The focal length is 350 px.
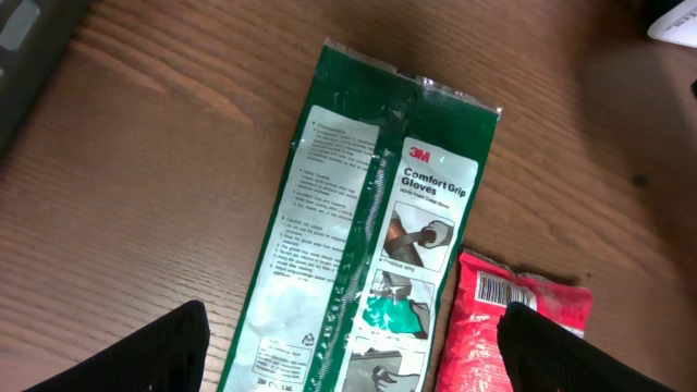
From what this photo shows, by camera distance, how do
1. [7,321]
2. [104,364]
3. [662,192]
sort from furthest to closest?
[662,192] → [7,321] → [104,364]

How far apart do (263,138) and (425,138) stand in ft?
0.375

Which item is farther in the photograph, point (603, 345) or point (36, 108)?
point (603, 345)

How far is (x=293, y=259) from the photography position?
233mm

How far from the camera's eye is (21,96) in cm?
21.5

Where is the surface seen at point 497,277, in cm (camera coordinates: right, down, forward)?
(10.4, 5.7, 25.1)

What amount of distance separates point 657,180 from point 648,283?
0.295ft

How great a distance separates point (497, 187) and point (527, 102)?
76 millimetres

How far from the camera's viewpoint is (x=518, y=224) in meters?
0.278

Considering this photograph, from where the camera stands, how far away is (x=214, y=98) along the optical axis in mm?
241

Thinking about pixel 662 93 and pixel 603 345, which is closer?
pixel 603 345

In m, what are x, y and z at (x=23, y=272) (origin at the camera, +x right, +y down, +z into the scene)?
(-0.202, 0.046, 0.215)

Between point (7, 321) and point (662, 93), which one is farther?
point (662, 93)

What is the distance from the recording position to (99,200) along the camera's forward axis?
0.225 m

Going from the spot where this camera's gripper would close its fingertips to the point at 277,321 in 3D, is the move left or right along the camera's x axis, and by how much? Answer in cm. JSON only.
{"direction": "left", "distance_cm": 4.7}

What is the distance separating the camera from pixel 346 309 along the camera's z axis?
236mm

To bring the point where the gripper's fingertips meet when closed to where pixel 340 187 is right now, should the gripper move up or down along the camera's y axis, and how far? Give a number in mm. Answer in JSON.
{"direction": "up", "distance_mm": 40}

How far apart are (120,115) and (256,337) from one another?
0.556 ft

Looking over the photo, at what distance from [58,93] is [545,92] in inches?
13.92

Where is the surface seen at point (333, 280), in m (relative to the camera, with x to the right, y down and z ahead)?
(-0.012, 0.055, 0.236)

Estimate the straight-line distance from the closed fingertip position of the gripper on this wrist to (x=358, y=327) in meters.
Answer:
0.151

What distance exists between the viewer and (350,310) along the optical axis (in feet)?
0.775

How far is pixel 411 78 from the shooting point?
10.01 inches

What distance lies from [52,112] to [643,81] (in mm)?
458

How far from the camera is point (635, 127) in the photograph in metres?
0.304

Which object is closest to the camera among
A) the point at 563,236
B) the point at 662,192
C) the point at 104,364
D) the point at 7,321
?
the point at 104,364

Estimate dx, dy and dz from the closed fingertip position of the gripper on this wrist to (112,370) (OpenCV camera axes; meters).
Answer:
(-0.041, -0.004, -0.034)
